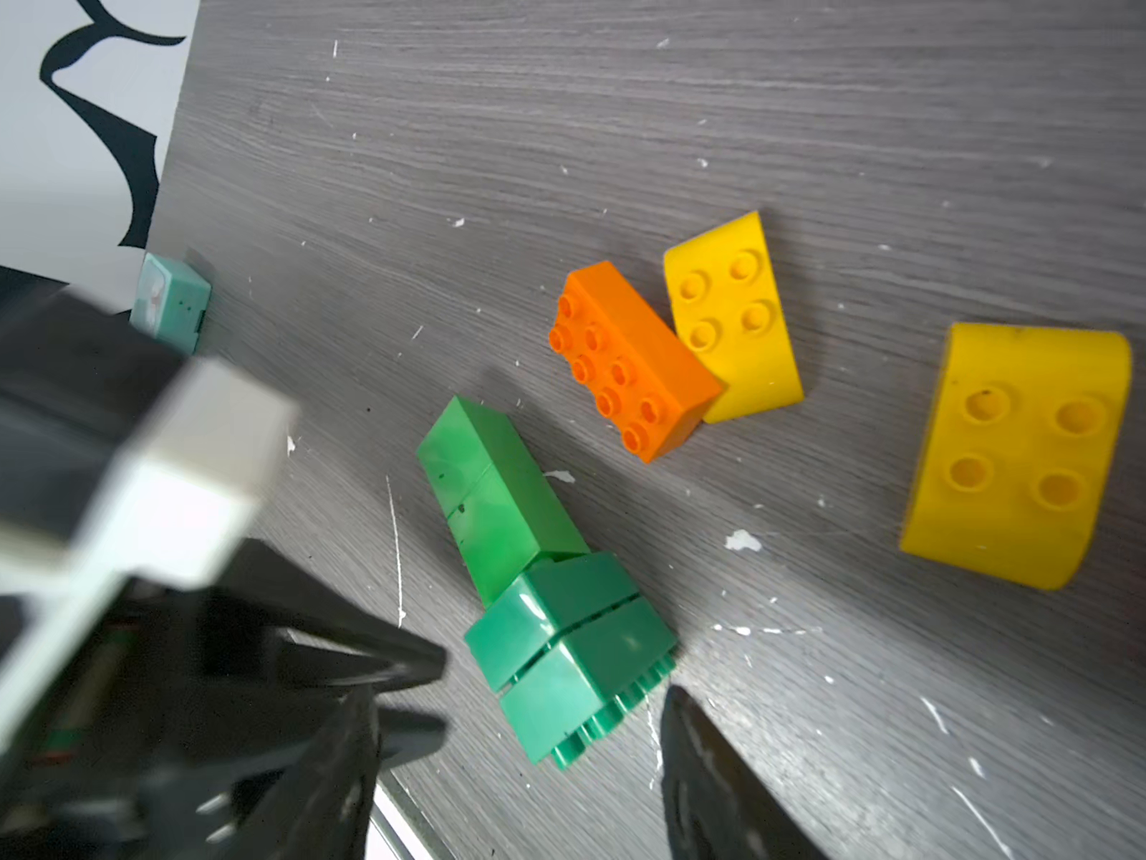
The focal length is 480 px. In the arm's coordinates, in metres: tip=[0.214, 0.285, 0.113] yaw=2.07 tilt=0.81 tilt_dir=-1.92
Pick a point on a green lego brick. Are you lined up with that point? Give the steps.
Green lego brick: pixel (558, 595)
Where the gripper would land if lowered vertically: (685, 610)
Offset right in the picture: about -0.021 m
Offset up in the picture: about 0.011 m
Picture right, in the arm's axes = (cos(yaw), sin(yaw)) = (cos(2.07), sin(2.07)) = (-0.479, 0.878)
Picture up, in the arm's axes = (-sin(yaw), cos(yaw)) = (-0.878, -0.479)
Move = offset right * picture right + offset up * picture up = -0.021 * (-0.479, 0.878) + 0.011 * (-0.878, -0.479) = (0.000, -0.024) m
Target = tip + move = (0.214, 0.285) + (0.000, -0.024) = (0.214, 0.261) m
Length of the move = sqrt(0.000^2 + (-0.024)^2) = 0.024 m
Lined up (within 0.02 m)? 0.024 >= 0.02, so no
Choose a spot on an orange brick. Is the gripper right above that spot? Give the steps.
Orange brick: pixel (648, 380)
Where the gripper would land if lowered vertically: (685, 610)
Offset right in the picture: about 0.001 m
Offset up in the picture: about 0.073 m
Picture right, in the arm's axes = (cos(yaw), sin(yaw)) = (cos(2.07), sin(2.07)) = (-0.479, 0.878)
Picture up, in the arm's axes = (-sin(yaw), cos(yaw)) = (-0.878, -0.479)
Move = offset right * picture right + offset up * picture up = 0.001 * (-0.479, 0.878) + 0.073 * (-0.878, -0.479) = (-0.065, -0.034) m
Target = tip + move = (0.214, 0.285) + (-0.065, -0.034) = (0.149, 0.251) m
Length of the move = sqrt((-0.065)^2 + (-0.034)^2) = 0.073 m
Lined up (within 0.02 m)? 0.073 >= 0.02, so no
